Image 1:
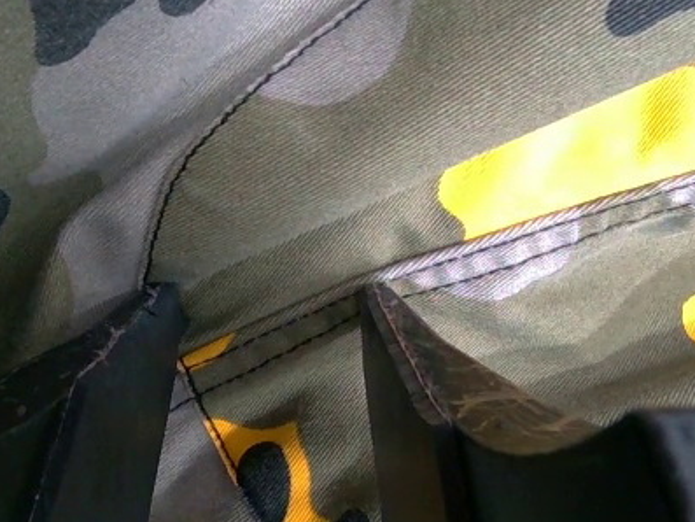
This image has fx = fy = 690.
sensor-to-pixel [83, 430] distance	86 mm
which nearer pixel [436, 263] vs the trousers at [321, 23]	The trousers at [321, 23]
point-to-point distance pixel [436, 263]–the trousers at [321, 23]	55 mm
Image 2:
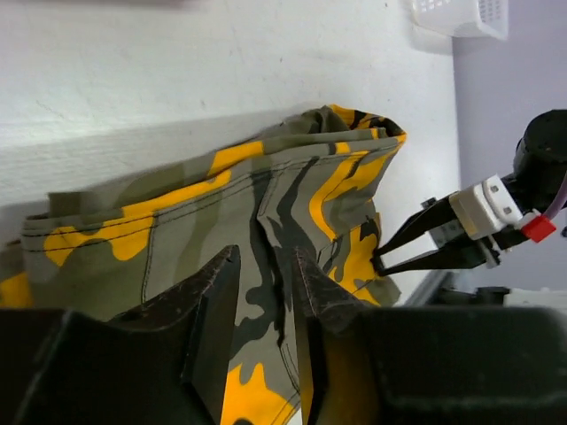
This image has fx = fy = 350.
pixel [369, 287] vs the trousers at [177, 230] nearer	The trousers at [177, 230]
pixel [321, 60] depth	389 mm
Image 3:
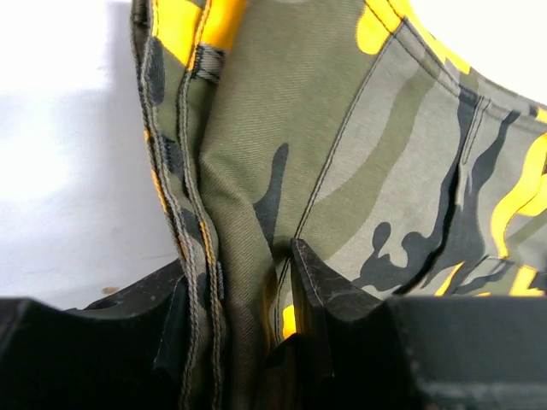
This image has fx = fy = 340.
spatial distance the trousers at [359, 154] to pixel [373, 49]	50 mm
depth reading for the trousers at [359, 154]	167 mm
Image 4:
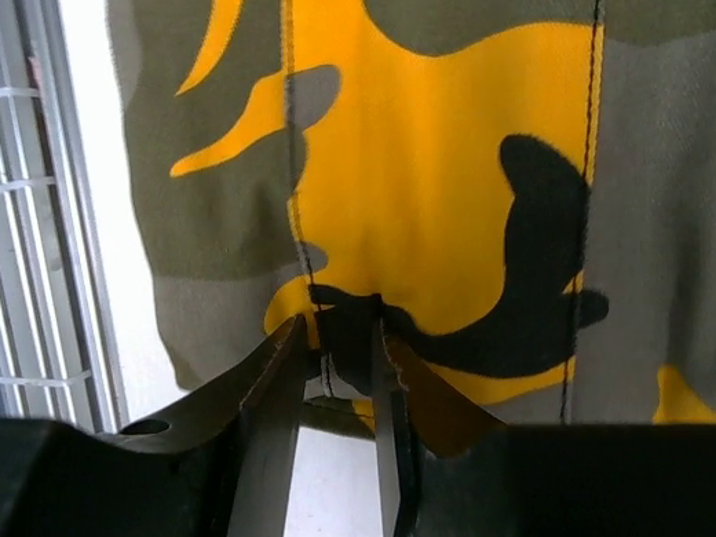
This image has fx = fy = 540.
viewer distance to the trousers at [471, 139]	114 mm
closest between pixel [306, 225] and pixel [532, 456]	Pixel [532, 456]
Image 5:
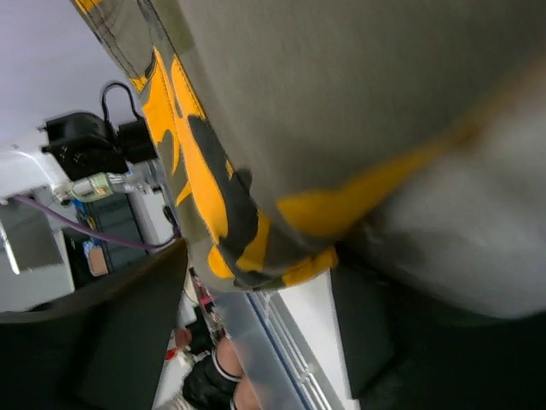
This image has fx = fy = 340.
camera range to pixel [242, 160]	107 mm
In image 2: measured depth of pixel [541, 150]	295 mm
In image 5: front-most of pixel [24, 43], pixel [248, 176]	Pixel [248, 176]
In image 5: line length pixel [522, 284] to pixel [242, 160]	79 mm
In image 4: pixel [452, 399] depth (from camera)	91 mm
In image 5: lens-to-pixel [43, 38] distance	597 mm
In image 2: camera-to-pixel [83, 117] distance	201 mm
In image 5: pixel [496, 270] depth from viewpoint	74 mm
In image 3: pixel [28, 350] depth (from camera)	37 mm
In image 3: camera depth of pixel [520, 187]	255 mm
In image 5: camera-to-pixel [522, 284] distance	70 mm
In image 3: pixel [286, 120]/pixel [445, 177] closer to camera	Pixel [286, 120]
